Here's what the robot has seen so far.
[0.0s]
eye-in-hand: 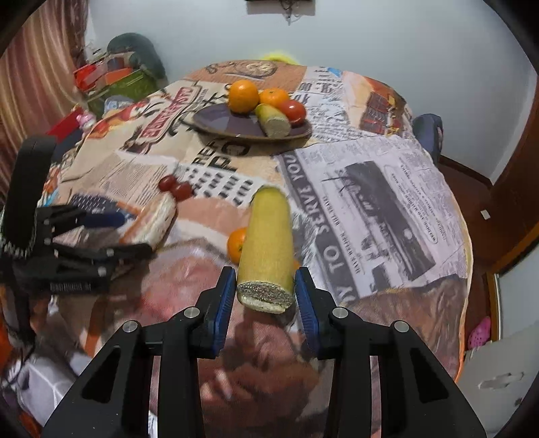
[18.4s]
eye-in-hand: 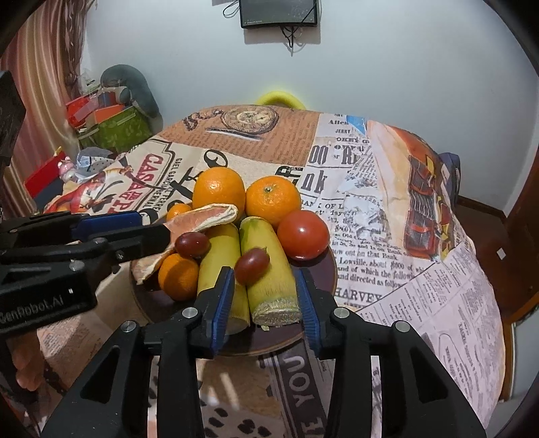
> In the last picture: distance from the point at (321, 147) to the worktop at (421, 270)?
272 millimetres
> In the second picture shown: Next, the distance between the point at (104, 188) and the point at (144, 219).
148 millimetres
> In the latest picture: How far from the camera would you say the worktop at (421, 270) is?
171 millimetres
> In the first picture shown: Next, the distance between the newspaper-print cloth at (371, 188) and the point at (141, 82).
1722 millimetres
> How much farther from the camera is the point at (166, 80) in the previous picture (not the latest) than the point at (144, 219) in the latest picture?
1003 millimetres
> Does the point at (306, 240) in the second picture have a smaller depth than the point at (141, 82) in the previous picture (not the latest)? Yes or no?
yes
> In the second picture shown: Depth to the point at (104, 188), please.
283 millimetres
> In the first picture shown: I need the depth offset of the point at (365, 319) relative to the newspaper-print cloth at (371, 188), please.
-80 millimetres
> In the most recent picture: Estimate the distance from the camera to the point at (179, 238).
150 millimetres
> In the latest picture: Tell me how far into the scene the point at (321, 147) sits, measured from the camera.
356 millimetres
